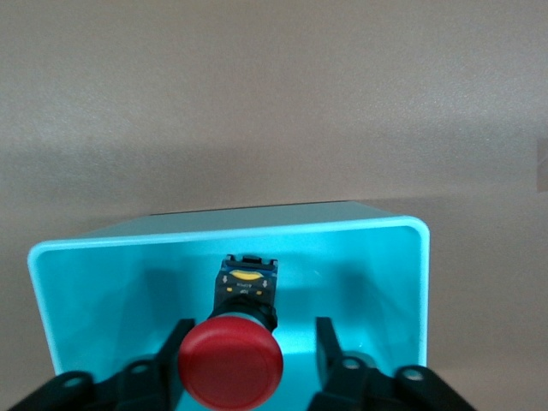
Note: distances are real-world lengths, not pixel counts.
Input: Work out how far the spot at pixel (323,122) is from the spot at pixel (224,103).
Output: roughly 5 centimeters
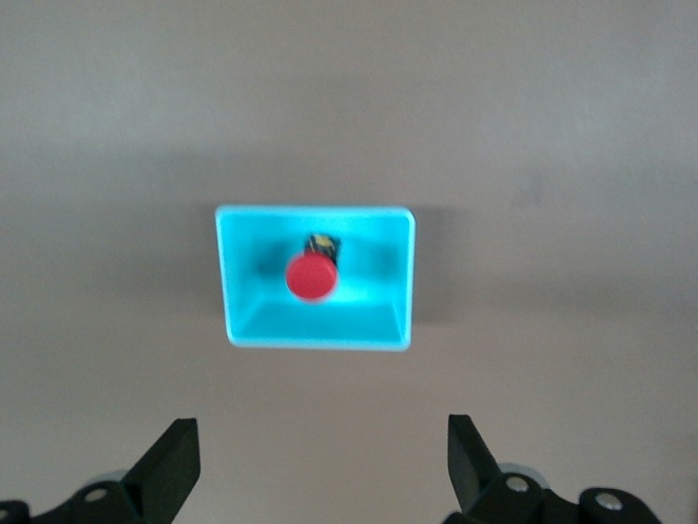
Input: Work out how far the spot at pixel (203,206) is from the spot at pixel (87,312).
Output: roughly 17 centimeters
